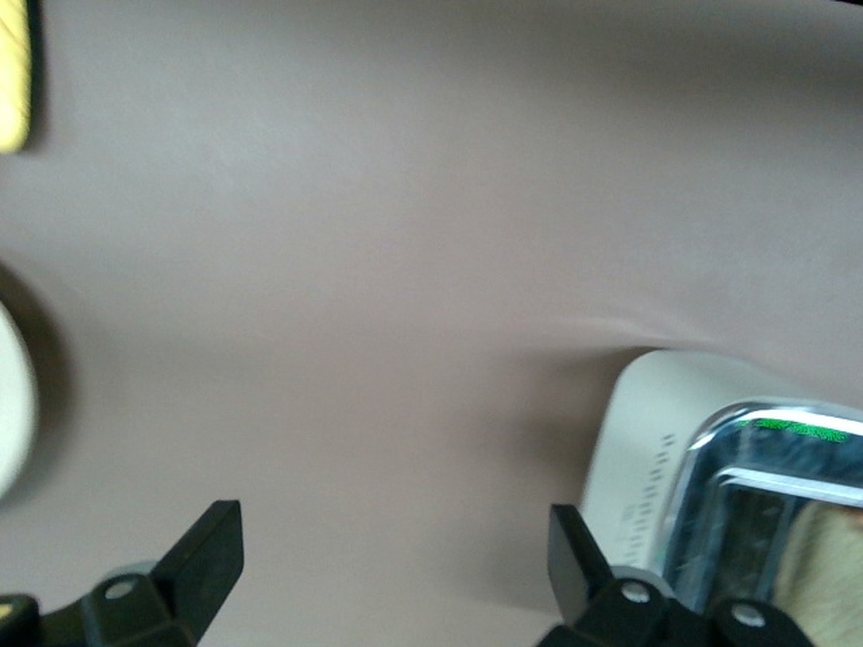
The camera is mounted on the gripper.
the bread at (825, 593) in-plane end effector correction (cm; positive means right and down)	[27, 13]
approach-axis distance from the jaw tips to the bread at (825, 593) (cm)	16
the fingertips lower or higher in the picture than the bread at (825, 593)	higher
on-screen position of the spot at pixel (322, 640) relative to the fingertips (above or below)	below
